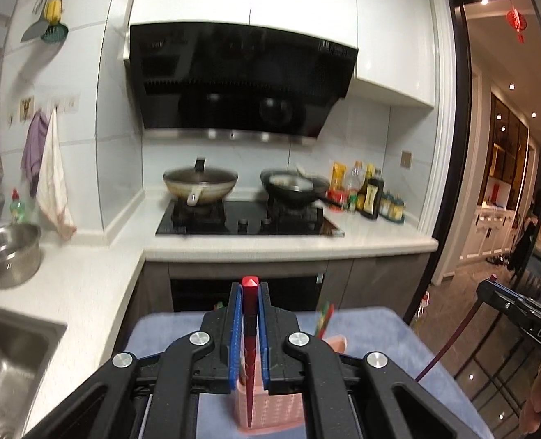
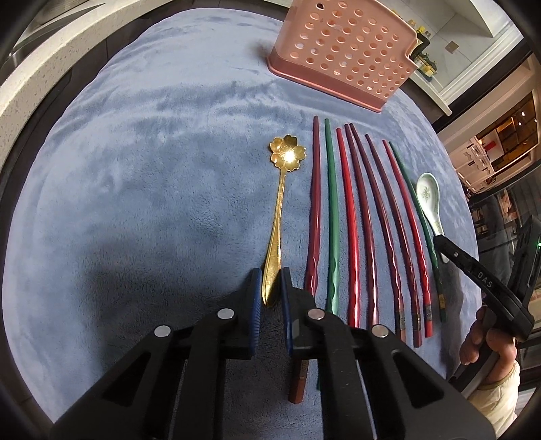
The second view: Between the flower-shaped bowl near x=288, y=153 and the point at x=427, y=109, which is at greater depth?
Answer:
point at x=427, y=109
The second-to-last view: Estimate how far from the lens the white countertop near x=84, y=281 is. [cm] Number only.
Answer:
54.2
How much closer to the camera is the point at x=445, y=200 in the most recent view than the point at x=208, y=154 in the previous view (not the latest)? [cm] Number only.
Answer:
102.0
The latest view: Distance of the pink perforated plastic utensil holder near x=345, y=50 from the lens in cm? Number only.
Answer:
17.0
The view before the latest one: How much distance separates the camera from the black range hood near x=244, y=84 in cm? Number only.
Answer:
94.4
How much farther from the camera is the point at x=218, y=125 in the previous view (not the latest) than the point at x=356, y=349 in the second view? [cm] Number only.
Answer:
108.5
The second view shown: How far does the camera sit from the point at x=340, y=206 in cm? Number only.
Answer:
16.2
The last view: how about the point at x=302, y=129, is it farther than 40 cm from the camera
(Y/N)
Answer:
N
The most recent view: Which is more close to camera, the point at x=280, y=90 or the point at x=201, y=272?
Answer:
point at x=201, y=272
